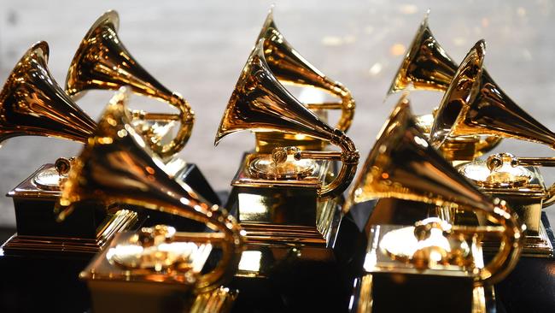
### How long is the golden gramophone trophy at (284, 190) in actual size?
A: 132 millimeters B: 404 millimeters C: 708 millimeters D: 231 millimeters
D: 231 millimeters

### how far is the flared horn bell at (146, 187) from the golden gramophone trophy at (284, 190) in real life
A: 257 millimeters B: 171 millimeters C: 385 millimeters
B: 171 millimeters

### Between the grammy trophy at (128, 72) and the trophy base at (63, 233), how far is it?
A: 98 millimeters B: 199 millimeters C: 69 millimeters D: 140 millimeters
B: 199 millimeters

